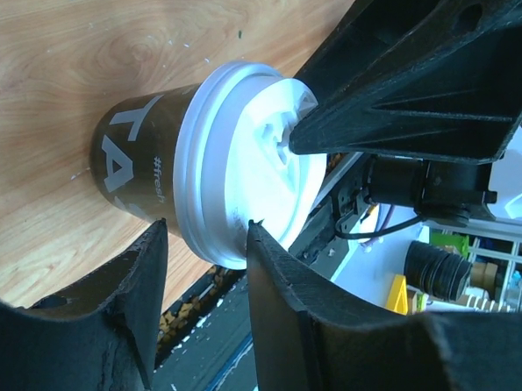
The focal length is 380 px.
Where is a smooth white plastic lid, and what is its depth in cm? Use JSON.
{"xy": [245, 181], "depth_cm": 14.0}
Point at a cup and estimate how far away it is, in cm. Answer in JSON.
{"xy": [196, 166], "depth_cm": 13.4}
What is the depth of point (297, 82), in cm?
15.5
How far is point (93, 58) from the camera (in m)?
0.204
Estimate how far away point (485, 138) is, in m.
0.145
